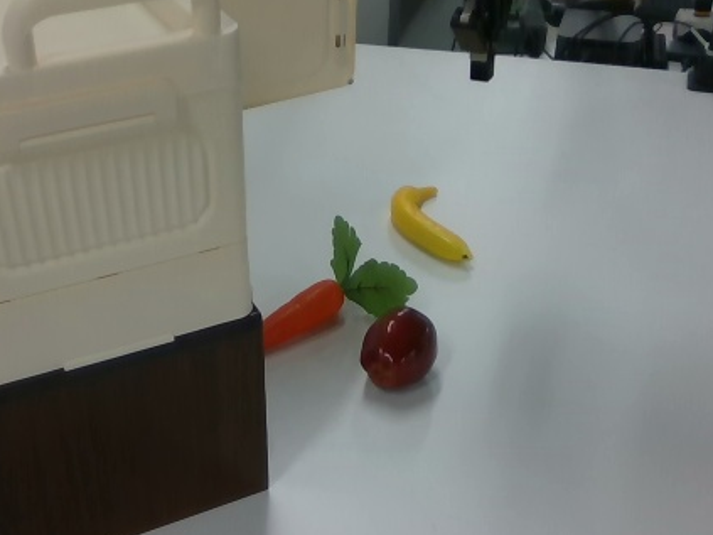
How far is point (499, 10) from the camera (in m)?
1.054
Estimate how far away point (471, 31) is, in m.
1.016
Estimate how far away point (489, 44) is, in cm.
106.0
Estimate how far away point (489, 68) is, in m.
1.085
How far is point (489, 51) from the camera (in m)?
1.074
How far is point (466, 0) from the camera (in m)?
1.013
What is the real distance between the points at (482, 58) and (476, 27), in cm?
6.9
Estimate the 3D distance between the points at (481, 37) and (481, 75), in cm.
6.3
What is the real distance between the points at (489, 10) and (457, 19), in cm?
4.7
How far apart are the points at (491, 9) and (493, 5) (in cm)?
0.4
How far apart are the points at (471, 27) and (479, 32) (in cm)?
1.7
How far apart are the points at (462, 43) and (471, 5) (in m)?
0.047
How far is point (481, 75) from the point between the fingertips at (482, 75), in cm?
1.7
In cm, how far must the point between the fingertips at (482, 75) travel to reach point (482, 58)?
3.2
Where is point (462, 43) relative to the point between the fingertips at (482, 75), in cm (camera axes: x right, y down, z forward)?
-3.2, -2.0, -5.6
